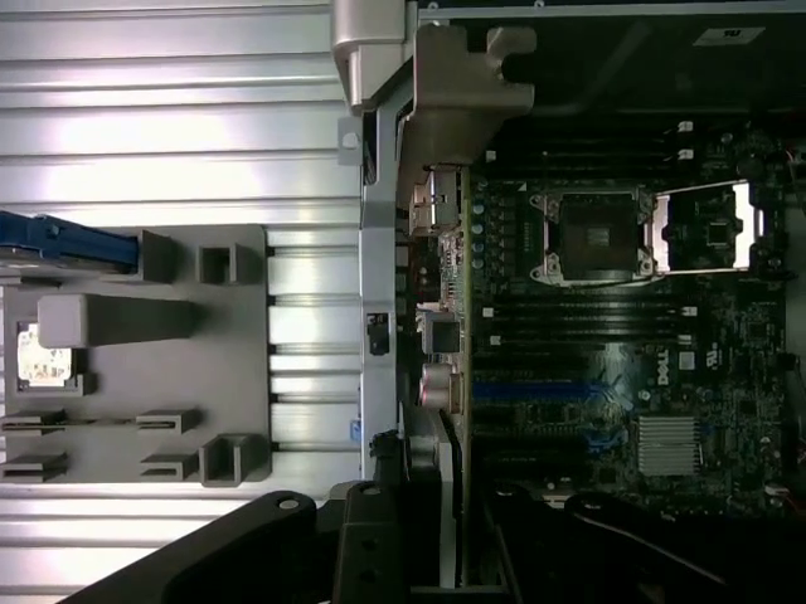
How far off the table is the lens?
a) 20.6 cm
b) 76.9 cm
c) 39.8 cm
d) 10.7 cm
c) 39.8 cm
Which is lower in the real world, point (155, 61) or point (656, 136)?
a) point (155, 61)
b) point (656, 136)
a) point (155, 61)
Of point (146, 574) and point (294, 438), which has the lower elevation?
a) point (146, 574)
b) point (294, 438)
b) point (294, 438)
